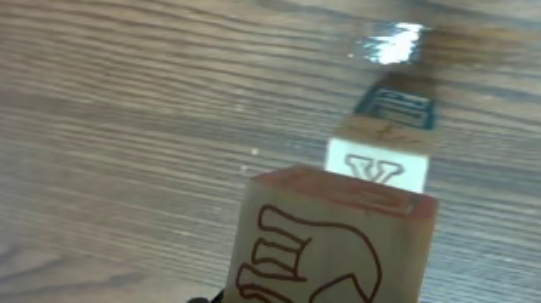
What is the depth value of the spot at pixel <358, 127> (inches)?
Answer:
7 inches
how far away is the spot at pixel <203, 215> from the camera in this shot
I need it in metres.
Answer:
0.30 metres
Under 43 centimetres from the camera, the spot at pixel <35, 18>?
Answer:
Yes
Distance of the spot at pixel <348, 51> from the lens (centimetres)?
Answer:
25 centimetres
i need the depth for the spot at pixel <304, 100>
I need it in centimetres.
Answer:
26 centimetres
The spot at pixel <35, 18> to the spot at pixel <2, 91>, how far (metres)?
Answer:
0.05 metres
